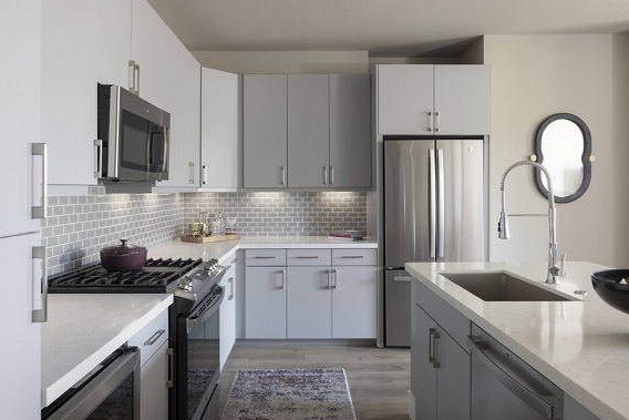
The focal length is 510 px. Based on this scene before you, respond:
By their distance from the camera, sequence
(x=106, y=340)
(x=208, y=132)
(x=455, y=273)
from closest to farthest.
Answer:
1. (x=106, y=340)
2. (x=455, y=273)
3. (x=208, y=132)

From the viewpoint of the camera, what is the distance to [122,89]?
2164 mm

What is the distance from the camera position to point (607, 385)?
3.44ft

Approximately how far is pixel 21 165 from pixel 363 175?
3.72 metres

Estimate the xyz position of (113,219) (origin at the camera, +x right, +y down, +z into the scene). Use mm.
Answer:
(-1208, 60, 3079)

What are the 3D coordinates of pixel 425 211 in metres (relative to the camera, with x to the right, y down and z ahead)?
(0.91, 0.01, 4.21)

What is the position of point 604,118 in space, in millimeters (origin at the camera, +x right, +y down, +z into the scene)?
(2502, -794, 4447)

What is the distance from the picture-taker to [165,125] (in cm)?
284

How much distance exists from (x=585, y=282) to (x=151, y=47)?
95.9 inches

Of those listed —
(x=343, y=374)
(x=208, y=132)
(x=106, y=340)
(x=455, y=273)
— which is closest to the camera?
(x=106, y=340)

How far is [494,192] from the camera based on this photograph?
4.35 m

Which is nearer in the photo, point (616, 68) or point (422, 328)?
point (422, 328)

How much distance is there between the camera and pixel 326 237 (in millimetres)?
4800

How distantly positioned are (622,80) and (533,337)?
13.0 ft

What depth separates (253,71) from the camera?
4.83 metres

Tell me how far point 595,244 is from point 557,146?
36.1 inches

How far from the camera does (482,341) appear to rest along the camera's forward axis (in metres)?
1.69

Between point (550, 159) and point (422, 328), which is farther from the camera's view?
point (550, 159)

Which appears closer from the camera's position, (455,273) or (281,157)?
(455,273)

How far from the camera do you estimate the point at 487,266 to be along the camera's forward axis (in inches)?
106

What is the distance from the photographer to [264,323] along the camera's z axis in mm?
4347

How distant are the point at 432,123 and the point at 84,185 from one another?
304cm

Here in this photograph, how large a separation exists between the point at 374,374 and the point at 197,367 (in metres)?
1.72
